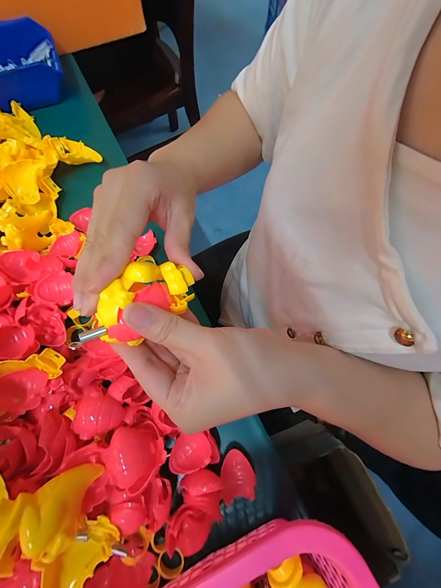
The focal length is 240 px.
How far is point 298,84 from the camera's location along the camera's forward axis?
8.00 inches

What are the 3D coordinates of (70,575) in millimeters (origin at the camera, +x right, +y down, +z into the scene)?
(-120, 226, 188)

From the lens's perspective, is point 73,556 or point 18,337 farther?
point 18,337

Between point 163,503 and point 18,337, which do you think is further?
point 18,337

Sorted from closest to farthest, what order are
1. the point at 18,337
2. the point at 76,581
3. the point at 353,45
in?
the point at 353,45 → the point at 76,581 → the point at 18,337

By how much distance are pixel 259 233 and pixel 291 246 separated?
0.055 metres

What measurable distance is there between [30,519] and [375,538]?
80.8 centimetres

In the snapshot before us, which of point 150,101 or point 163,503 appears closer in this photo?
point 163,503

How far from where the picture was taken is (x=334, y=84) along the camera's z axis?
16.8 centimetres

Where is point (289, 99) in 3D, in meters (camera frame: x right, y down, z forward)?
(0.064, -0.181, 0.219)

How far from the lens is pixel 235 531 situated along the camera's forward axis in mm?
240

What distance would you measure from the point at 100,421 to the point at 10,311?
0.168m

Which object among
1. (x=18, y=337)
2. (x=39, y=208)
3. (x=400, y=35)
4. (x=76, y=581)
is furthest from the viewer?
(x=39, y=208)

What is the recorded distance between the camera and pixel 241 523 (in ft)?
0.803

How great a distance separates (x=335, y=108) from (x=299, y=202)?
2.53 inches

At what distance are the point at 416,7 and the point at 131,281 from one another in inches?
8.18

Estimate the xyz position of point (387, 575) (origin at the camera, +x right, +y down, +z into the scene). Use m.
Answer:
(0.362, 0.609, 0.508)

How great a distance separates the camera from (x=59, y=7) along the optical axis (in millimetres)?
479

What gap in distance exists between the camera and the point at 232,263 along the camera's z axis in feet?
1.602

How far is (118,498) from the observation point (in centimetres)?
21.4

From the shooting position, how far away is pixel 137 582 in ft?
0.696

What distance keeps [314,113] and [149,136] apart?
4.748 feet

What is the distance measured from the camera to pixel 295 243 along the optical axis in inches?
8.42
